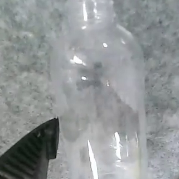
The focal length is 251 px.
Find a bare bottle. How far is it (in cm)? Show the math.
Pixel: (100, 121)
Edges: (55, 105), (144, 102)
Size in the image = √((144 - 55)² + (105 - 102)²) = 89 px
Real size ≈ 5.1 cm
Depth = focal length × real size / size in the image = 251 × 5.1 / 89 = 14.4 cm
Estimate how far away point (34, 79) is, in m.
0.140
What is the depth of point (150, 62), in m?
0.137
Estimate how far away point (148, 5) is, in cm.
12.5
